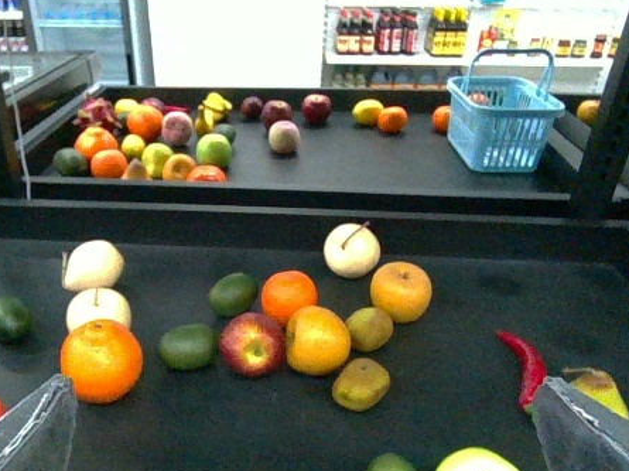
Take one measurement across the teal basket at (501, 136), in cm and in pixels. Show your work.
Actual span: about 28.4 cm
Opposite edges: (451, 110), (564, 110)
Span in the image = 564 - 451 = 113 px
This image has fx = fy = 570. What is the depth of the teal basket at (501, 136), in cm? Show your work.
Depth = focal length * actual span / span in the image = 570 * 28.4 / 113 = 143.3 cm
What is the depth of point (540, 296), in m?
0.897
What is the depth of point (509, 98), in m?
1.641
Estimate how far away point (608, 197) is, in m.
0.995
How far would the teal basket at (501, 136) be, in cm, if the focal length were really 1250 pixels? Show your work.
Depth = focal length * actual span / span in the image = 1250 * 28.4 / 113 = 314.2 cm
